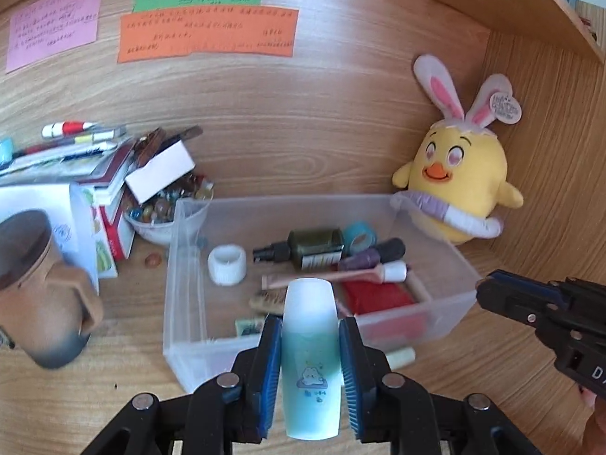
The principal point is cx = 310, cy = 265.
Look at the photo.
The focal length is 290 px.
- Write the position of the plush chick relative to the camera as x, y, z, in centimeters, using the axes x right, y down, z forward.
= 19.1, -11.7, 31.9
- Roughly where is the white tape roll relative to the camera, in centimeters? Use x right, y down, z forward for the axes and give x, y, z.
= -8.5, 0.4, 28.2
